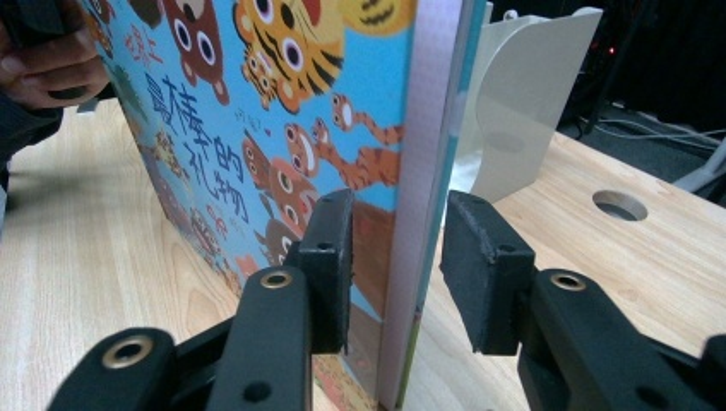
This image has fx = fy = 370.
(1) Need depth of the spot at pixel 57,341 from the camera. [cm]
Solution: 24.8cm
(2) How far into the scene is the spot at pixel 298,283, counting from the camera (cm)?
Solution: 6.7cm
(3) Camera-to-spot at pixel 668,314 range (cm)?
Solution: 27.4cm
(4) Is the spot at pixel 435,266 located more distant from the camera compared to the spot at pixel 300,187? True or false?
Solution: True
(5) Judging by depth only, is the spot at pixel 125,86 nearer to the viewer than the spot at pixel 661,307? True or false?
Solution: True
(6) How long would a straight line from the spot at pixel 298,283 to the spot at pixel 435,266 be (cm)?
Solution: 25.4cm
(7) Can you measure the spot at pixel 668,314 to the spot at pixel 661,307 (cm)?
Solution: 0.6cm
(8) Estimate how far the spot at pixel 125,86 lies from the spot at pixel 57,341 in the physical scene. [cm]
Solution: 17.7cm
